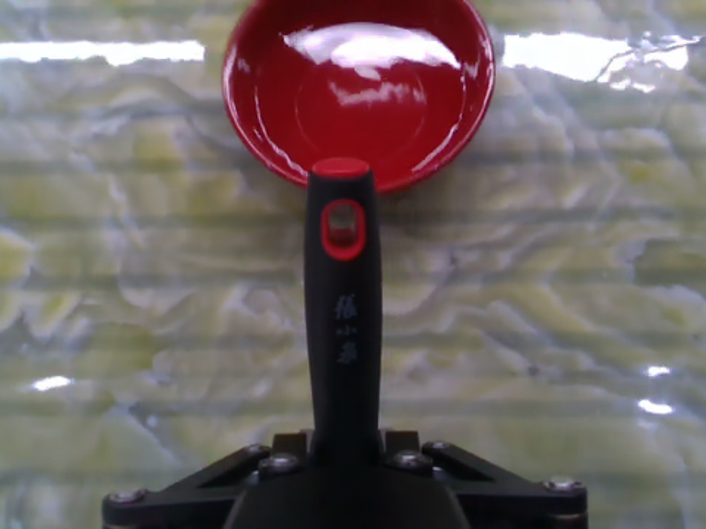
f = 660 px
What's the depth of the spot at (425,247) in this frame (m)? 0.422
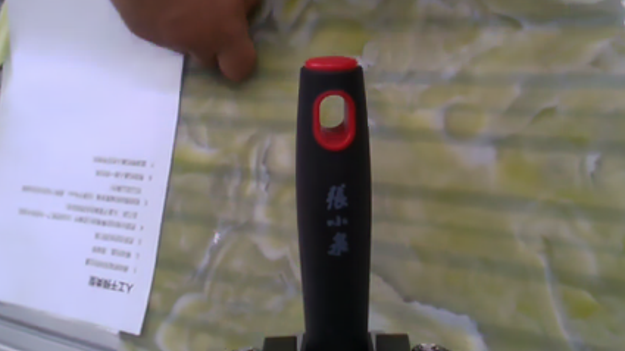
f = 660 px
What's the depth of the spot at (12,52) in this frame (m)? 0.673
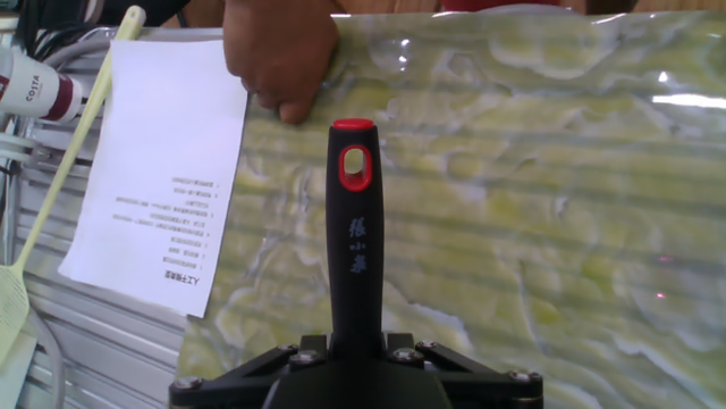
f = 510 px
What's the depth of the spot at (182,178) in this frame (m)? 0.580
